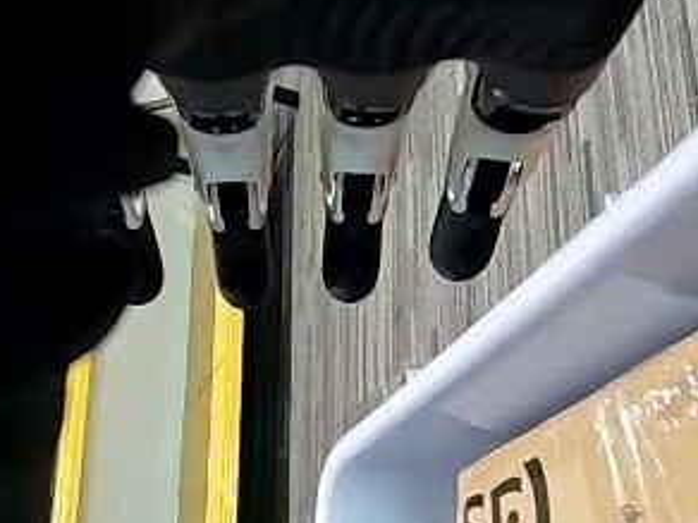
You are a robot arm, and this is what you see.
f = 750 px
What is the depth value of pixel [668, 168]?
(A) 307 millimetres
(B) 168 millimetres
B
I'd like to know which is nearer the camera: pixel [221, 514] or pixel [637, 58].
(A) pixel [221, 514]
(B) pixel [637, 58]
B
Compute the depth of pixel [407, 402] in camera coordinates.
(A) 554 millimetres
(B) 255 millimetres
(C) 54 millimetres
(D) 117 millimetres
B
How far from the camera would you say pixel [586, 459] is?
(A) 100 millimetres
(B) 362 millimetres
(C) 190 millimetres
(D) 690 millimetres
C
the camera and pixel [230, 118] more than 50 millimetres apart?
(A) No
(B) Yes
B
